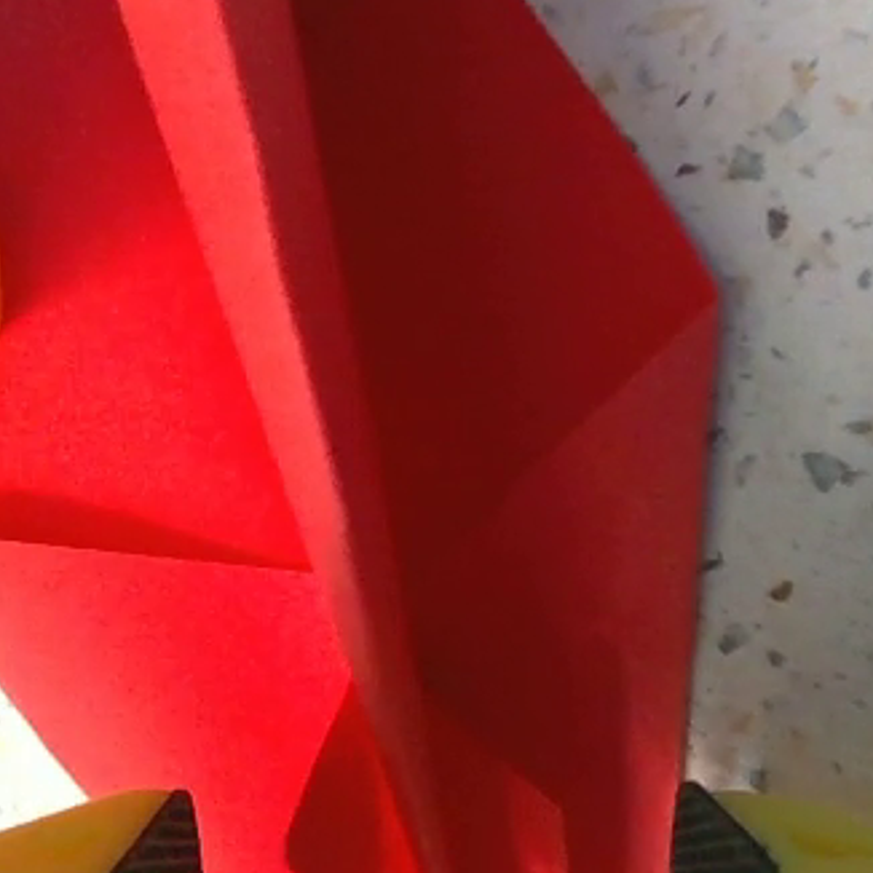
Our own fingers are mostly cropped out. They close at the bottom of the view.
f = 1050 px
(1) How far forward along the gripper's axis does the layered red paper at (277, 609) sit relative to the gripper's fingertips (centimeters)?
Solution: 3
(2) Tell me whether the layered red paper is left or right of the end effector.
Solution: left
